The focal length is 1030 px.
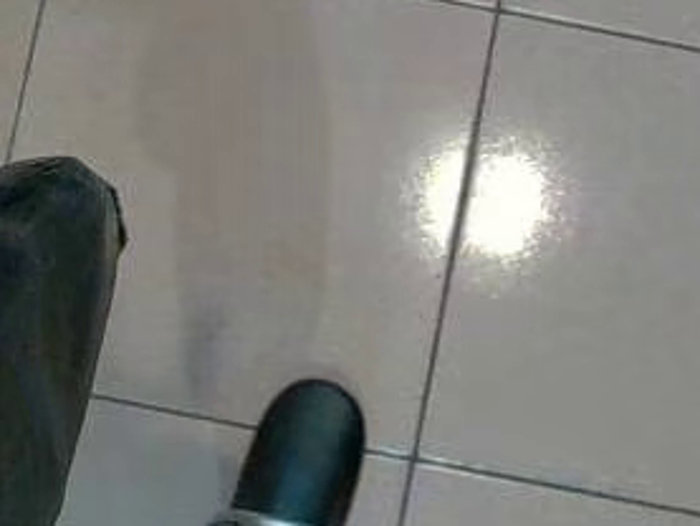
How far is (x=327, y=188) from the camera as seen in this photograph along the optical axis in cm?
66.8

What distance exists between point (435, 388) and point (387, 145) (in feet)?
0.524

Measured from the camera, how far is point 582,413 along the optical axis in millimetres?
672

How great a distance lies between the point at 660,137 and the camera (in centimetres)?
67.6

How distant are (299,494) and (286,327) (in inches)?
4.19

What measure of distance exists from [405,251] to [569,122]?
0.138 metres

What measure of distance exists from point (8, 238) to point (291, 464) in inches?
22.29

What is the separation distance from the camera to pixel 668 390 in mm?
675

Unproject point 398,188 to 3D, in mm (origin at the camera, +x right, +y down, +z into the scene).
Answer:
(32, -49, 670)

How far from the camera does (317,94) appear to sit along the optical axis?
668mm

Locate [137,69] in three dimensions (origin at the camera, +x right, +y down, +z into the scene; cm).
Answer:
(-13.9, -12.7, 66.0)

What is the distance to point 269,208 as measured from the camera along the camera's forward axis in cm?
67.0

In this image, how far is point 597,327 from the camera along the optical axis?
67.4cm

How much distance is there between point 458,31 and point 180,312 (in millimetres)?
260

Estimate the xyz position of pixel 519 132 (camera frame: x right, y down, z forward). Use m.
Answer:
(0.112, -0.086, 0.671)

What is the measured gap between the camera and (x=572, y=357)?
67.2cm

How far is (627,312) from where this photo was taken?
675 mm

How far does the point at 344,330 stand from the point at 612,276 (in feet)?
0.585
